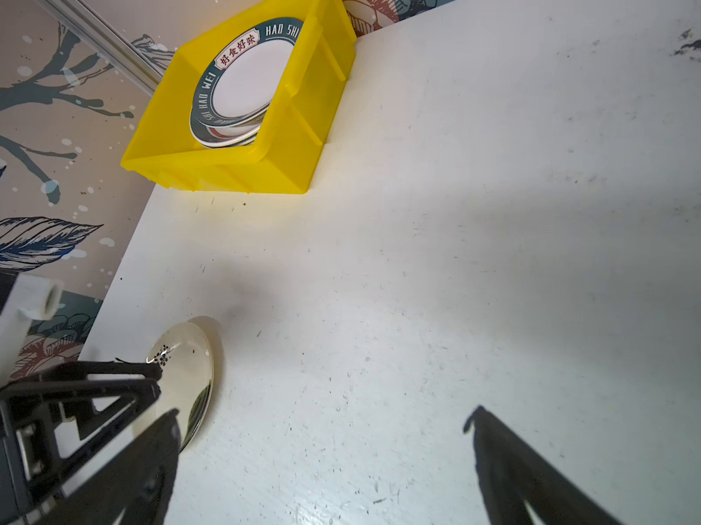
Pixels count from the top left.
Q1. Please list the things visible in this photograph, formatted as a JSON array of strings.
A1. ["yellow plastic bin", "plates with dark green rims and lettering", "cream-coloured plate with a dark pattern", "white tabletop", "patterned wall covering", "black gripper fingers", "black and white mechanical part at the left edge"]

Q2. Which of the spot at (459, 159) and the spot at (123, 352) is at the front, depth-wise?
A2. the spot at (459, 159)

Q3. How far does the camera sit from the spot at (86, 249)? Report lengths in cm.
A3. approx. 56.5 cm

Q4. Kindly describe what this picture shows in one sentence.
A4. Black gripper fingers extend over a scuffed white table on which there are a yellow bin containing green-rimmed plates and, to the left, a separate cream-coloured plate, with a patterned wall covering behind.

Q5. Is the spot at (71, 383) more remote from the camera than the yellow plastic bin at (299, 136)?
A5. no

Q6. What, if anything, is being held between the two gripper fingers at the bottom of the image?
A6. Nothing

